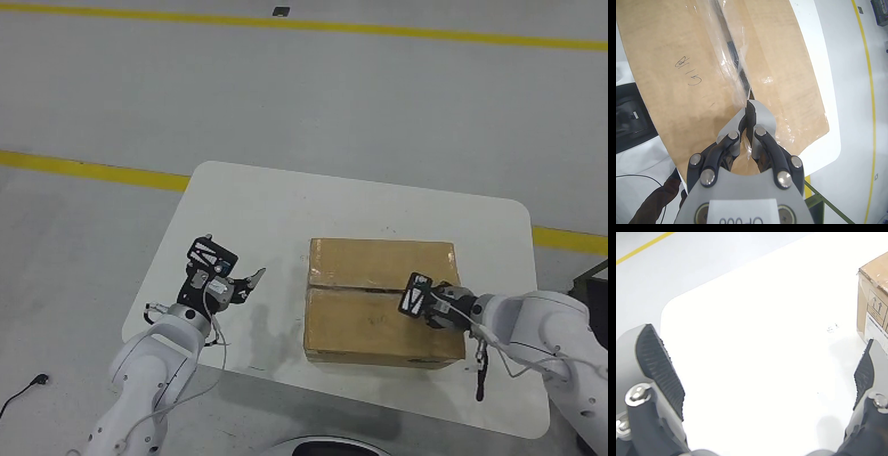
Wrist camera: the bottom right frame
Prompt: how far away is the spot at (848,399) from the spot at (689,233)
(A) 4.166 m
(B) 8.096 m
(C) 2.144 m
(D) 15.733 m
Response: C

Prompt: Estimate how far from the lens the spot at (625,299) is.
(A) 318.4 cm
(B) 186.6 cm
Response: B

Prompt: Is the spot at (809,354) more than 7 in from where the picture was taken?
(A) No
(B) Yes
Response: B

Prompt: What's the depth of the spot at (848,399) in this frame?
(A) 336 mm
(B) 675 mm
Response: A

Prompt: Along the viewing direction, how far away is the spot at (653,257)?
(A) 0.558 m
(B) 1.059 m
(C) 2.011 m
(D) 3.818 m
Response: C

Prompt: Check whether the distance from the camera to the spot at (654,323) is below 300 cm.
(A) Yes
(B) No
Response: A

